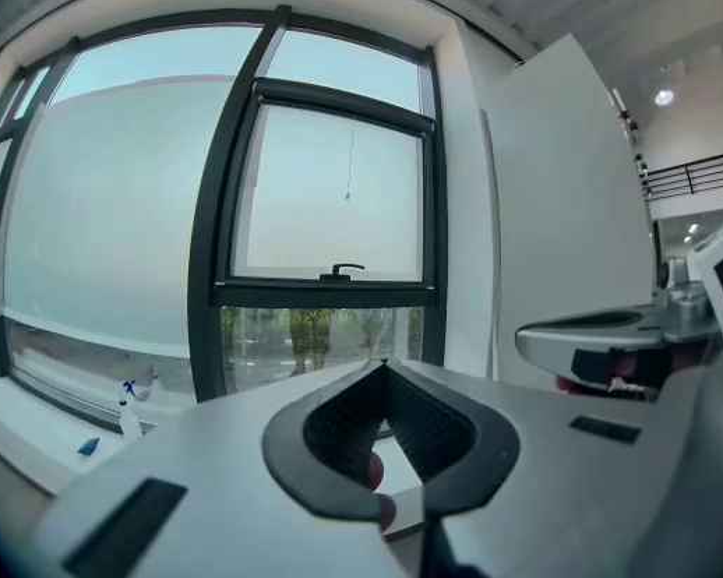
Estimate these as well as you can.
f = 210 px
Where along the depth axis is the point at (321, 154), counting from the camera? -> About 0.787m
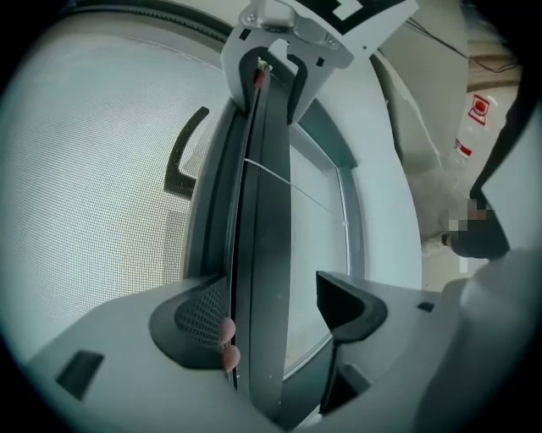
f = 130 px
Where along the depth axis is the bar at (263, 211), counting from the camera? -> About 0.150m
